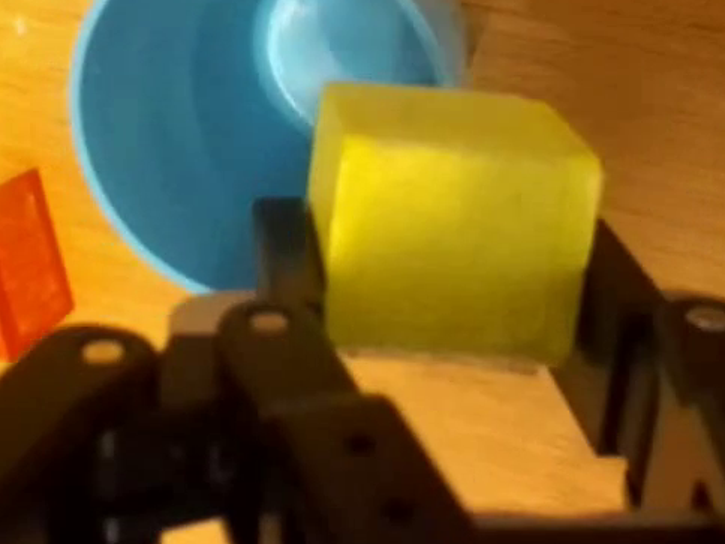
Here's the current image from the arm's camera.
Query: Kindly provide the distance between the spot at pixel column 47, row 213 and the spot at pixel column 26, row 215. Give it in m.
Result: Just about 0.010 meters.
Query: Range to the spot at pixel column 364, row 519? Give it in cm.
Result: About 8.9 centimeters from the camera.
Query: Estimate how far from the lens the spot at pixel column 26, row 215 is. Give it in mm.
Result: That's 318 millimeters.
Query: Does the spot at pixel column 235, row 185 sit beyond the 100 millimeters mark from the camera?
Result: Yes
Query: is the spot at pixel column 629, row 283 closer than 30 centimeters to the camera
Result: Yes
